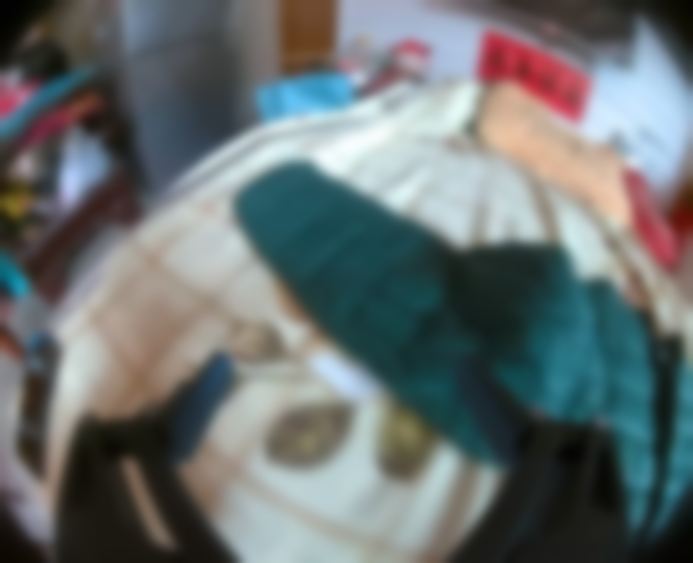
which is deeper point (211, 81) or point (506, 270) Point (211, 81).
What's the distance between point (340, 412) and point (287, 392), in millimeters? Approximately 40 mm.
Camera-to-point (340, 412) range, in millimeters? Approximately 166 mm.
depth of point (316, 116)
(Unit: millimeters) Approximately 449 mm.
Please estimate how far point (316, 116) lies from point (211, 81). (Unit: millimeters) Approximately 1017 mm.
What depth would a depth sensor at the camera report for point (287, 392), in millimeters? Approximately 173 mm.
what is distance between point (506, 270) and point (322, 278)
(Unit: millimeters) Approximately 144 mm.
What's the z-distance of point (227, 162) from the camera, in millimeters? Approximately 344 mm.
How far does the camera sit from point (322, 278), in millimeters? Approximately 211 mm.
